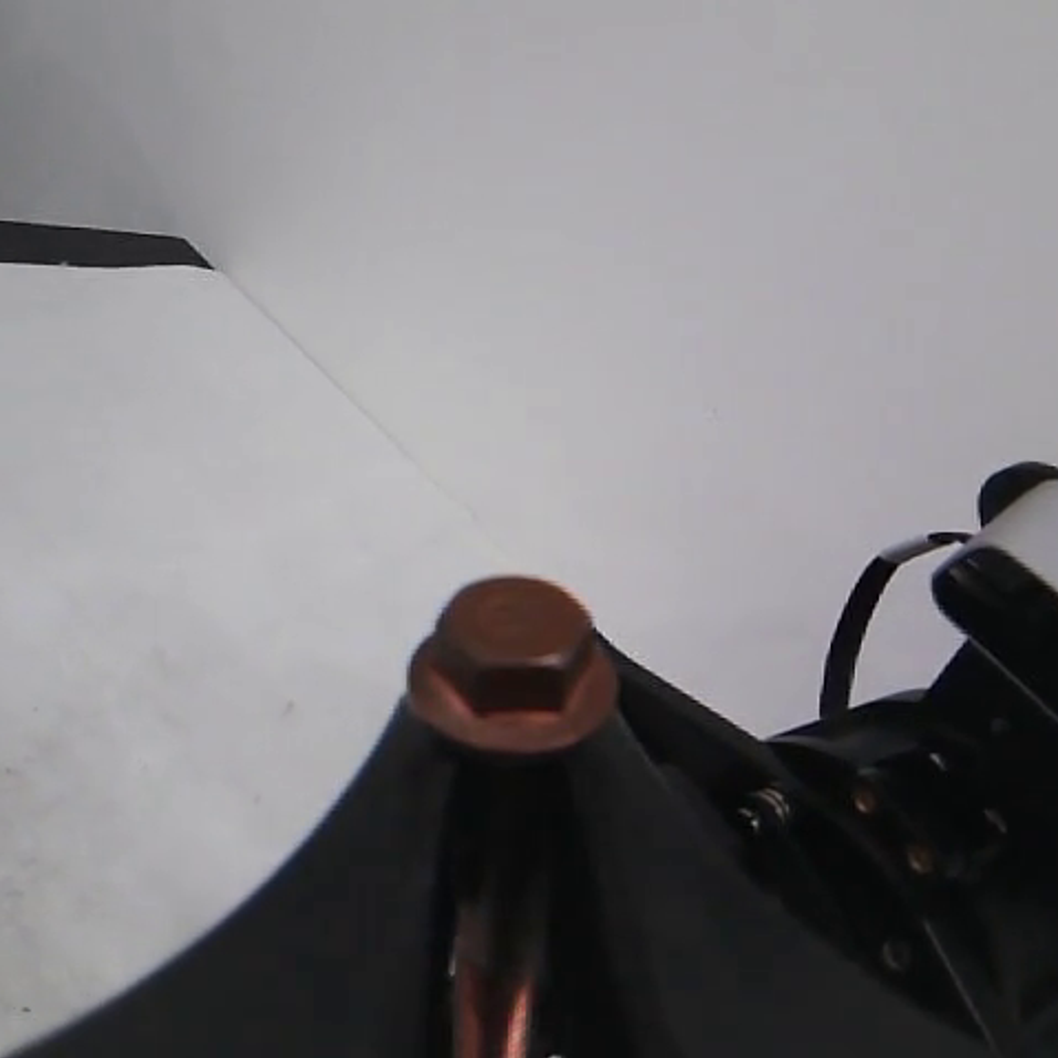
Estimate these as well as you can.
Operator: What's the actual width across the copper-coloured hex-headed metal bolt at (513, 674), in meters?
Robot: 0.017 meters or so.
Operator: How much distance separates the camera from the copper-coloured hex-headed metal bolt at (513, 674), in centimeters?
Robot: That's 9.6 centimeters.
